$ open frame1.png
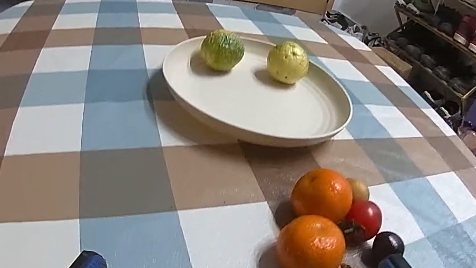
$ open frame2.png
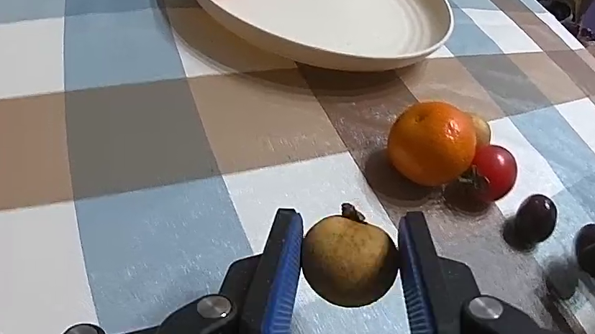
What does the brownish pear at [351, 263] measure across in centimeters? 2.7 cm.
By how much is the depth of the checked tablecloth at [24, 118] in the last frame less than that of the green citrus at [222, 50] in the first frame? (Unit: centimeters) 16.6 cm.
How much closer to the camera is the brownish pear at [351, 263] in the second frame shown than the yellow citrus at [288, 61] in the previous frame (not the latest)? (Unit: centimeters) 23.8 cm.
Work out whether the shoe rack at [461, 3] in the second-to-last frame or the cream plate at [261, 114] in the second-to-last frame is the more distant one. The shoe rack.
